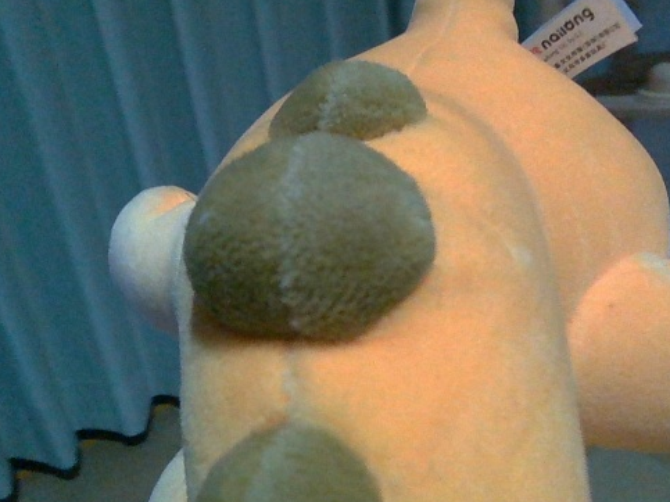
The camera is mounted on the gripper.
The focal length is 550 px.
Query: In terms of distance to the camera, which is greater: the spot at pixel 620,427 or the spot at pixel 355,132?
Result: the spot at pixel 620,427
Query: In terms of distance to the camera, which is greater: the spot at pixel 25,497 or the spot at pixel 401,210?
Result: the spot at pixel 25,497
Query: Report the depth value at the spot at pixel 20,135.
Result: 85.0 centimetres
